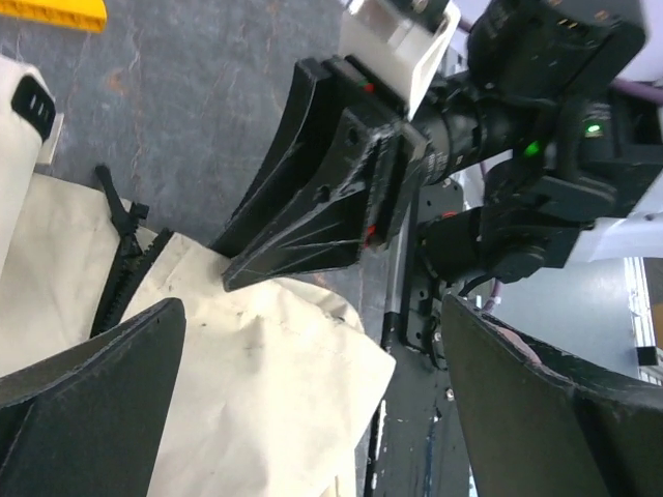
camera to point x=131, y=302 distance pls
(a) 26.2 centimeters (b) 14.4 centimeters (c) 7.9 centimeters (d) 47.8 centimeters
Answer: (a) 26.2 centimeters
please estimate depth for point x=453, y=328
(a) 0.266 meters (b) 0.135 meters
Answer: (b) 0.135 meters
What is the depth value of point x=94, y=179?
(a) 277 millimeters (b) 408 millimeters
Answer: (a) 277 millimeters
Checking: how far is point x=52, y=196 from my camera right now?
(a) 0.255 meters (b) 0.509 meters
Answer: (a) 0.255 meters
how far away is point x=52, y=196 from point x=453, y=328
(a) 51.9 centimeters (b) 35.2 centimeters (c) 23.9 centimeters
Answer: (c) 23.9 centimeters
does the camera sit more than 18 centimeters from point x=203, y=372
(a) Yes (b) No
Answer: (a) Yes
